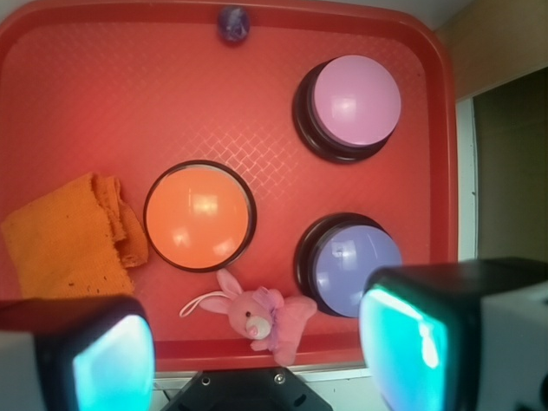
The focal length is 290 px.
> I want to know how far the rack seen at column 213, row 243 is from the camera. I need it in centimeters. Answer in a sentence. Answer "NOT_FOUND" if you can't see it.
NOT_FOUND
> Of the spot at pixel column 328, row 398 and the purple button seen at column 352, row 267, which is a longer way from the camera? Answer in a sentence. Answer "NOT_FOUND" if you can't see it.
Of the spot at pixel column 328, row 398 and the purple button seen at column 352, row 267, the more remote from the camera is the spot at pixel column 328, row 398.
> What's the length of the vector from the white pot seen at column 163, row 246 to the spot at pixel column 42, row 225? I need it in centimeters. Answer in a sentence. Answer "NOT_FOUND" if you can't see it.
NOT_FOUND
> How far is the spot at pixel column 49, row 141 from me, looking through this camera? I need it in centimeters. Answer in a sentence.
The estimated depth of the spot at pixel column 49, row 141 from the camera is 20.9 cm.
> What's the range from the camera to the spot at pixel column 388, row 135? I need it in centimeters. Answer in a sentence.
The image puts the spot at pixel column 388, row 135 at a depth of 22.8 cm.
